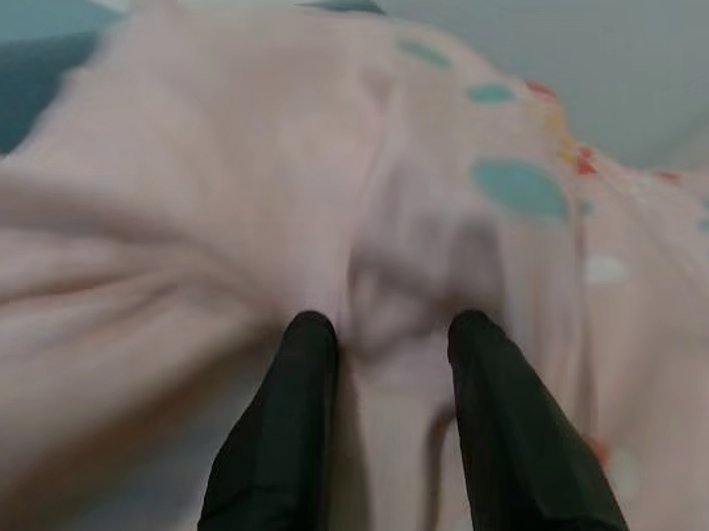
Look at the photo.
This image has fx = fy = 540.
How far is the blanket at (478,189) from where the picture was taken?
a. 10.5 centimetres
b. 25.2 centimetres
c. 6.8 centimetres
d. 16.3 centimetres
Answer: a. 10.5 centimetres
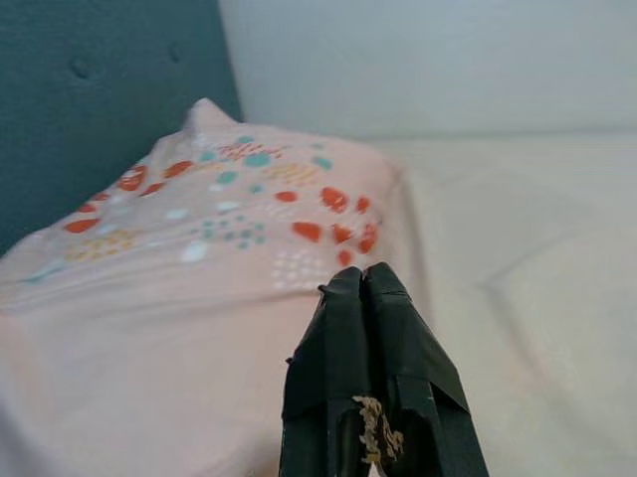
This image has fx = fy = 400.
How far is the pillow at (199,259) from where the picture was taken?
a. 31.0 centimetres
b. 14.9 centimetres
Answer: a. 31.0 centimetres
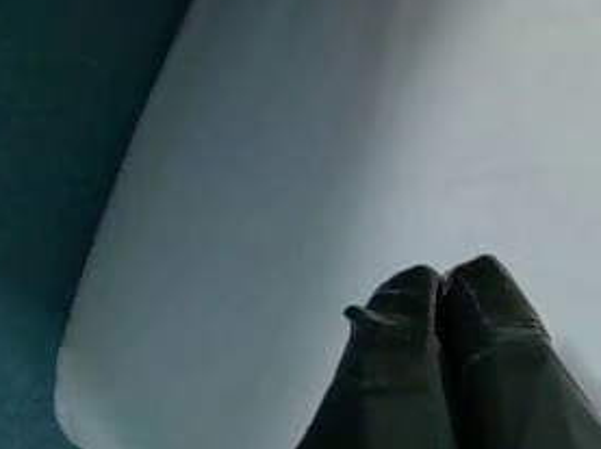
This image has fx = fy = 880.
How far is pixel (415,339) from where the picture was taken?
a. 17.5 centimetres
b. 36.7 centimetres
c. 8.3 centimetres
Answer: c. 8.3 centimetres
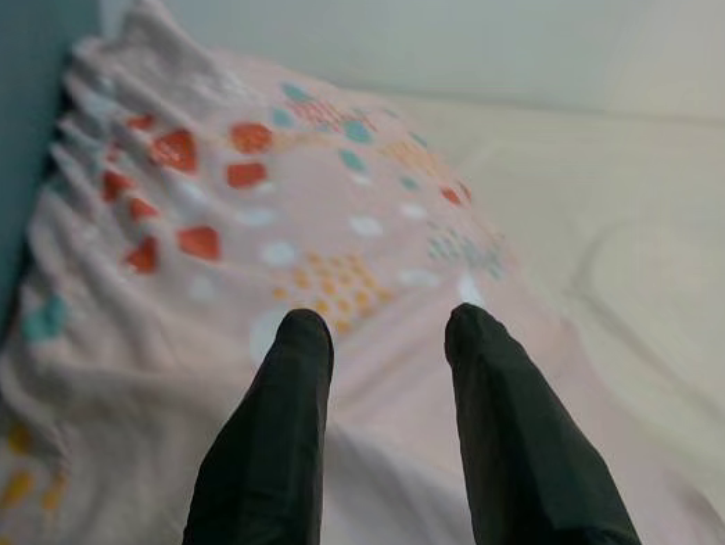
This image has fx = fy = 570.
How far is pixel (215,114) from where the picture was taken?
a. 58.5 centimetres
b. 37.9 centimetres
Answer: b. 37.9 centimetres
